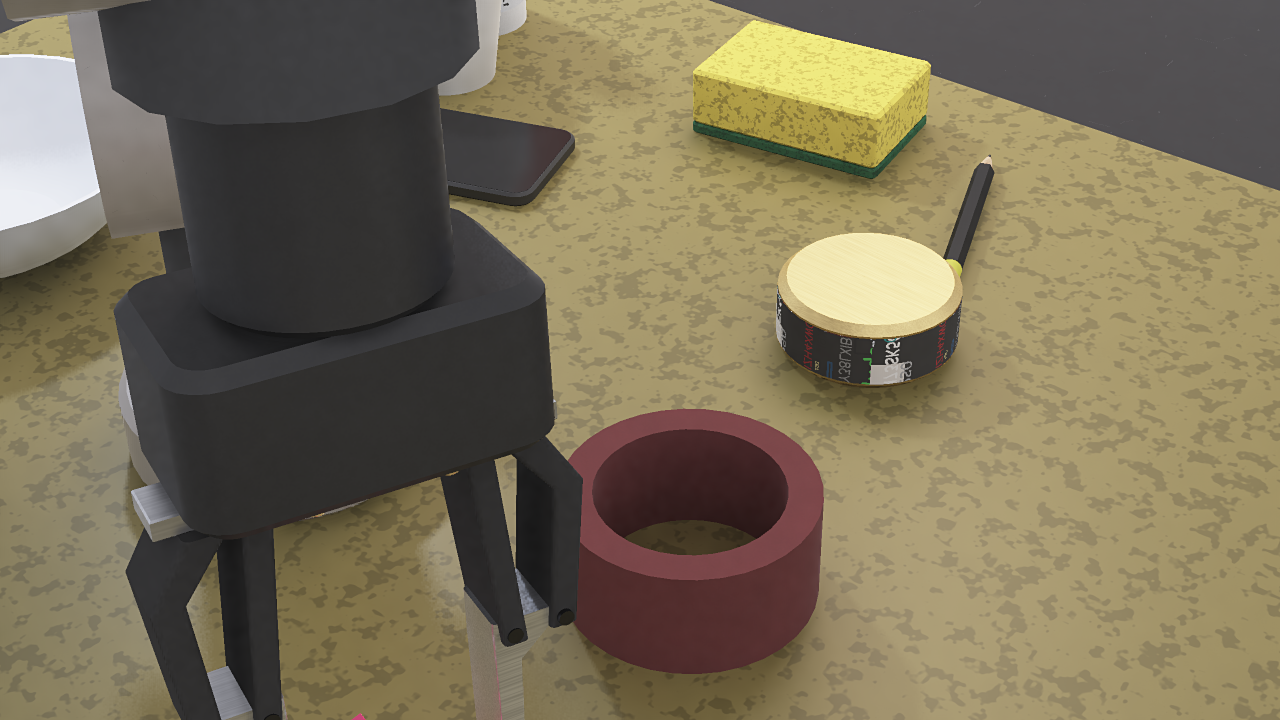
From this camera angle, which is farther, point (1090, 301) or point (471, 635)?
point (1090, 301)

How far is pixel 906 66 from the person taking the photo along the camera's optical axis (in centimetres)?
104.4

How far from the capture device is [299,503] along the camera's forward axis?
1.434 feet

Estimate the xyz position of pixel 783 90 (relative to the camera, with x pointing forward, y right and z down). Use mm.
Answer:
(1024, 77, -144)

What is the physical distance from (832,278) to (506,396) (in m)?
0.449

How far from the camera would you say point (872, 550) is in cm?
78.2

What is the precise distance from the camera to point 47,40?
1.170 m

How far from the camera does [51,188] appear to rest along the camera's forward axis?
3.334 feet

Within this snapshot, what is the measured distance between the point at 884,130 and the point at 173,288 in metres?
0.619

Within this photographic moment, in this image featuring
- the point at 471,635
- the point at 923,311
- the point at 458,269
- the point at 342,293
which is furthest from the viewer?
the point at 923,311

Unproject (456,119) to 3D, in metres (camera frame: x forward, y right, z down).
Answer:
(1.065, -0.102, -0.134)

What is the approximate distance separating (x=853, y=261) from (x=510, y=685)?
1.382 feet

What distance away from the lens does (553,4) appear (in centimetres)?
120.1

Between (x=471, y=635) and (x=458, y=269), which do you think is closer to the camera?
(x=458, y=269)

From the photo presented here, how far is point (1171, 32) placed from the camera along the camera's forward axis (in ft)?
10.485

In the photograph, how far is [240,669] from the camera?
0.483 meters

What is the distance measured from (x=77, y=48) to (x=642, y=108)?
1.473 ft
